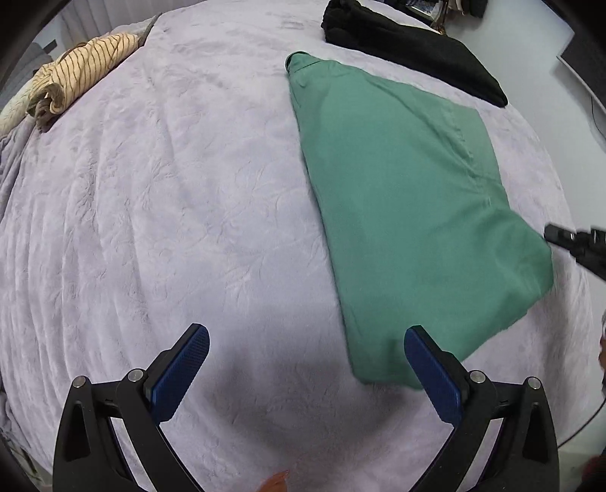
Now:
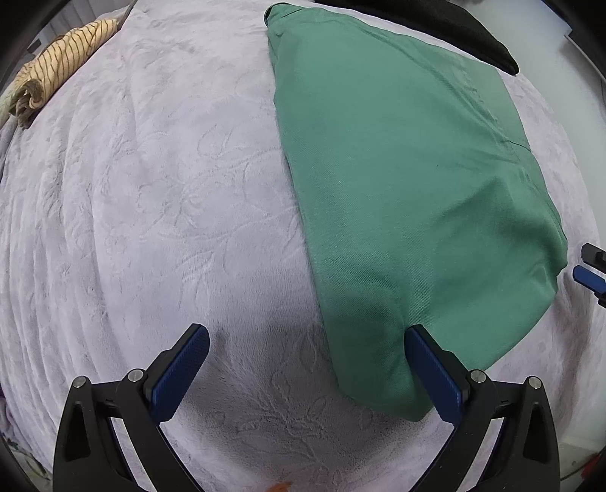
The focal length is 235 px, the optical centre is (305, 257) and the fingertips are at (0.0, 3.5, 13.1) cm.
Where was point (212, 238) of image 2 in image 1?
[250, 256]
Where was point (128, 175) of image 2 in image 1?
[169, 196]
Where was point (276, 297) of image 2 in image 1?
[301, 301]
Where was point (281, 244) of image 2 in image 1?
[305, 261]
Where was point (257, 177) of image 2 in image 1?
[286, 209]
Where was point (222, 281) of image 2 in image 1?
[259, 289]
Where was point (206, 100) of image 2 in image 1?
[240, 137]
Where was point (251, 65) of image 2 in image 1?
[277, 109]
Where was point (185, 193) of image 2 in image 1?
[225, 217]
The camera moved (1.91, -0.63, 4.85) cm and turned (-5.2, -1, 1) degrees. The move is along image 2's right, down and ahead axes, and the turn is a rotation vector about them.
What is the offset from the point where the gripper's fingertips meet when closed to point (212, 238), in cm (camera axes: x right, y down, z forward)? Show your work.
Match in image 1: (250, 256)
Lens distortion: too large to triangulate
Depth ≈ 14.4 cm
Right of the camera ≈ -6.0 cm
Down from the camera ≈ -1.2 cm
Offset = (right, down, depth) − fingertips = (-6.0, -1.2, 14.4) − (0.0, 3.5, 13.1) = (-6.0, -4.7, 1.3) cm
Would the fingertips close on that exact spot? no
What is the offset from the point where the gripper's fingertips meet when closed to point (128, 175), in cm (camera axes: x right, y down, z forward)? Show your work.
Match in image 1: (169, 196)
Lens distortion: too large to triangulate
Depth ≈ 15.0 cm
Right of the camera ≈ -15.2 cm
Down from the camera ≈ -7.1 cm
Offset = (right, down, depth) − fingertips = (-15.2, -7.1, 15.0) − (0.0, 3.5, 13.1) = (-15.2, -10.6, 1.9) cm
Would the fingertips close on that exact spot? no
